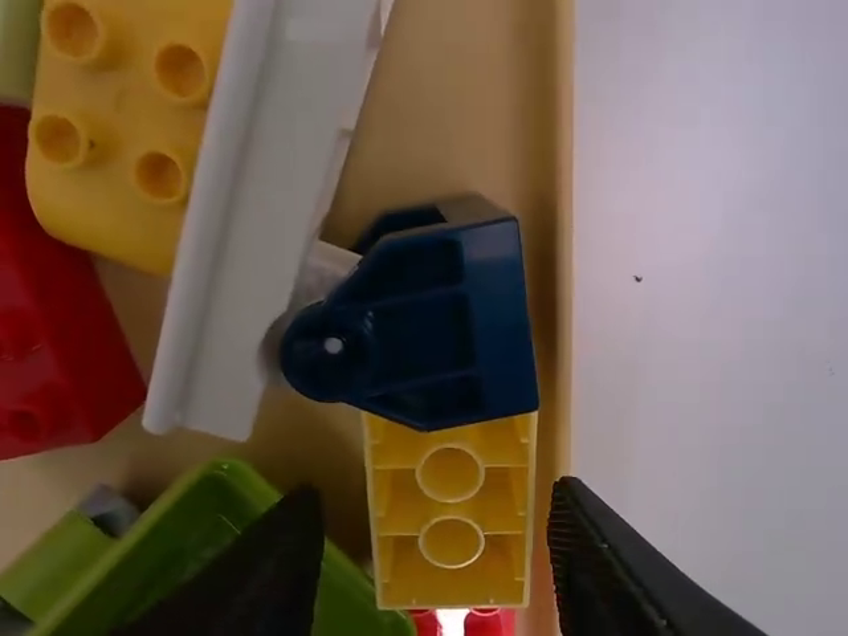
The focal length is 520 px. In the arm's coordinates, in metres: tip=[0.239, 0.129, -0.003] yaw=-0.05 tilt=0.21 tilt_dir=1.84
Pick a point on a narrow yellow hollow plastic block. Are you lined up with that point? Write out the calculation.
Narrow yellow hollow plastic block: at (452, 510)
Where the gripper would land: (439, 494)
Gap right in the image ≈ 0.002 m
Gap up in the image ≈ -0.005 m
Image right, in the arm's axes = (cos(yaw), sin(yaw)) = (cos(-0.05), sin(-0.05)) = (0.999, -0.050)
Image up, in the arm's axes = (-sin(yaw), cos(yaw)) = (0.050, 0.999)
Move = gap right · image right + gap up · image up = 0.002 · (0.999, -0.050) + (-0.005) · (0.050, 0.999) = (0.002, -0.005) m
New position = tip + move = (0.239, 0.129) + (0.002, -0.005) = (0.241, 0.124) m
Length of the move = √(0.002² + (-0.005)²) = 0.005 m
Lined up (within 0.02 m)? 0.005 < 0.02, so yes
